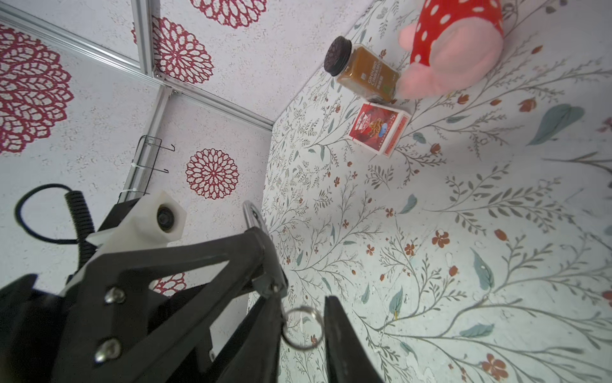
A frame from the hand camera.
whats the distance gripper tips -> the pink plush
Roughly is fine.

21 centimetres

